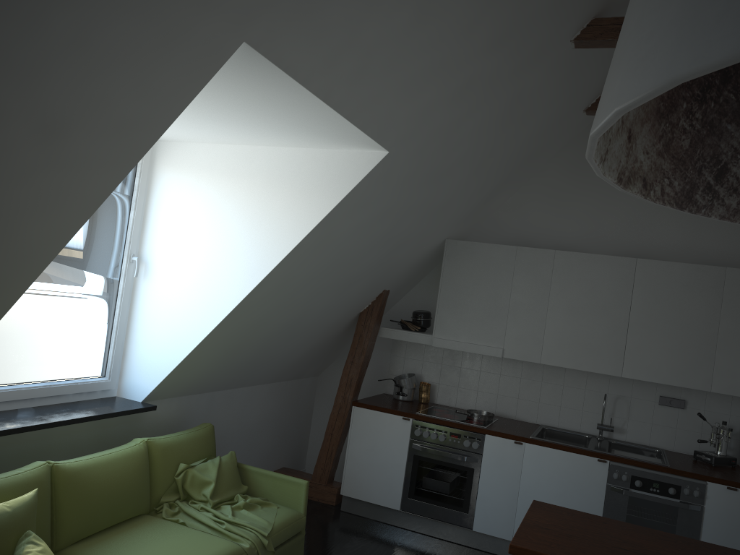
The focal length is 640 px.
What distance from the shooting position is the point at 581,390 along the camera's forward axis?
5345 millimetres

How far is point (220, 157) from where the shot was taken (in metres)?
3.88

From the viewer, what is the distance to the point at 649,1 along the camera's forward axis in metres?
0.44

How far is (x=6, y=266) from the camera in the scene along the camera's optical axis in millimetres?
2255

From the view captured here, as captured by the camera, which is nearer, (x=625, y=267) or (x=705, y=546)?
(x=705, y=546)

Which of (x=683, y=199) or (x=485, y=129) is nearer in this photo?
(x=683, y=199)

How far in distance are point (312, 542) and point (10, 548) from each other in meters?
2.46

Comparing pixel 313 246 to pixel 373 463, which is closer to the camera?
pixel 313 246

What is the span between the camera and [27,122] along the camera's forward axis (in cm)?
185

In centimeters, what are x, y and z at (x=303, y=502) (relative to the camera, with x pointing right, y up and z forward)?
(-41, -139, 397)

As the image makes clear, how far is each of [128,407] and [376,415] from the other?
2.09 metres

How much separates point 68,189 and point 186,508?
2.13m

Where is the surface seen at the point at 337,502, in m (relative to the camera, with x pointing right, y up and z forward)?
(-0.27, -1.92, 5.46)

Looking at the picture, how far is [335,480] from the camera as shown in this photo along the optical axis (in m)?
6.10

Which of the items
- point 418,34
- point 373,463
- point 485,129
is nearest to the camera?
point 418,34

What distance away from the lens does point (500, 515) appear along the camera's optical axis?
15.7ft

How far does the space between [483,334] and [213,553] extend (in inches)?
111

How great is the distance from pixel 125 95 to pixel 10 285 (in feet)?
2.90

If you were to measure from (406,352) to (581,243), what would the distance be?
1821mm

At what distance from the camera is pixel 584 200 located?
5.46 m

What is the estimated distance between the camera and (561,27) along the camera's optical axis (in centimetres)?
364

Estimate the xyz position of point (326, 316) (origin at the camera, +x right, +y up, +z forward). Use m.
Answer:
(-0.34, -0.31, 4.98)

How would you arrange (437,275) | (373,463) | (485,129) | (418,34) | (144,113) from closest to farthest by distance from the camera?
(144,113)
(418,34)
(485,129)
(373,463)
(437,275)
